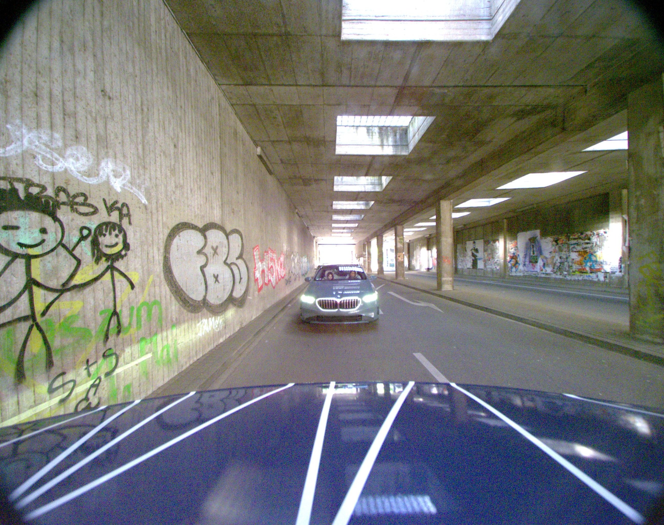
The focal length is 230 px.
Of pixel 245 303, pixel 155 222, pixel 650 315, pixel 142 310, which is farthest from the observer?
pixel 245 303

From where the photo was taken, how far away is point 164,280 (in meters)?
3.00

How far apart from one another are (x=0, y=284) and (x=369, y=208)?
1448cm

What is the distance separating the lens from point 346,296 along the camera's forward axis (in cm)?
541

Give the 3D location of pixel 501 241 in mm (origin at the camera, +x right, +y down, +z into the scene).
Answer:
(12993, -1837, 18029)

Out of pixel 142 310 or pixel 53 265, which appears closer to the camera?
pixel 53 265

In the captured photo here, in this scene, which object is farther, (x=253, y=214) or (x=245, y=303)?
(x=253, y=214)

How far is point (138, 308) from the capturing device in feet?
8.45

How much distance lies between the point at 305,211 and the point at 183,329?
12.3 metres

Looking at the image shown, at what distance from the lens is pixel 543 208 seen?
1430cm

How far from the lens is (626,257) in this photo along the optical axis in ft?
12.8

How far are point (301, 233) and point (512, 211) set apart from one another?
1530 cm

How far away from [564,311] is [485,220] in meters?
15.0

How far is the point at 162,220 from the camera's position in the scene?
2.98m

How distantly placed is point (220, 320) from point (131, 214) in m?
2.52

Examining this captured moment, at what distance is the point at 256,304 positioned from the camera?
647 centimetres

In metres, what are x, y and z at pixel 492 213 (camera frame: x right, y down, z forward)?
(11.79, -3.78, 17.28)

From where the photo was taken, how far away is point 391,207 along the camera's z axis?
13815 millimetres

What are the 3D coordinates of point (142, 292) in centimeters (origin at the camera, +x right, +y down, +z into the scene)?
(-217, 31, 264)

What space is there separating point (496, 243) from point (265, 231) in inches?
751

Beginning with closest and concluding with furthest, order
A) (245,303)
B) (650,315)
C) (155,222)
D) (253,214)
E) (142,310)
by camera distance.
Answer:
(142,310), (155,222), (650,315), (245,303), (253,214)

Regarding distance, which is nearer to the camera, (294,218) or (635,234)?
(635,234)

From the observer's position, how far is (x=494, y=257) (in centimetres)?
1918
